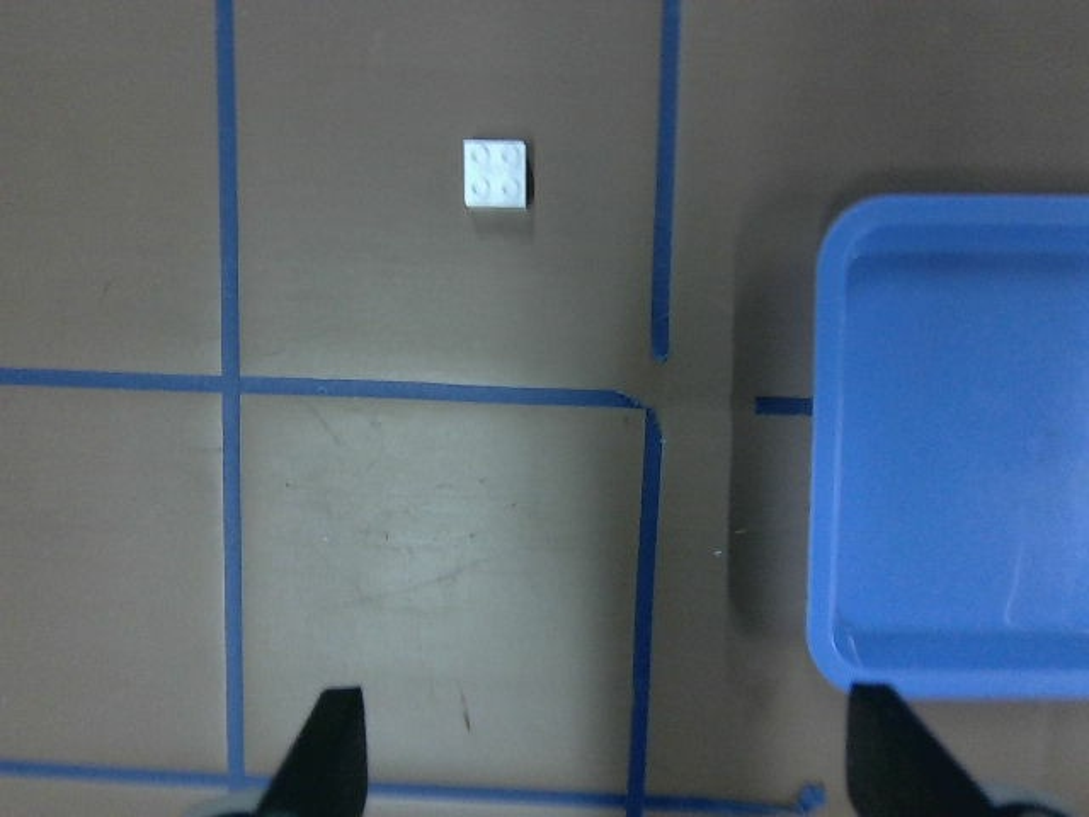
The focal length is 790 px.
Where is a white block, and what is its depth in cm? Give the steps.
Position in the image: (497, 174)
Edge pixels: (496, 140), (496, 206)
Apparent size = 206 - 140 = 66 px
True size ≈ 3.5 cm
Distance = focal length · true size / apparent size = 790 · 3.5 / 66 = 41.9 cm
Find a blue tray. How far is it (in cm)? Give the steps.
Position in the image: (950, 526)
Edge pixels: (948, 196), (948, 697)
Apparent size = 697 - 196 = 501 px
True size ≈ 26.5 cm
Distance = focal length · true size / apparent size = 790 · 26.5 / 501 = 41.8 cm
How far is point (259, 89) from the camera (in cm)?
42.4
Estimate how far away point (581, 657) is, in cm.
46.4
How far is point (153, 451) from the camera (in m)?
0.452
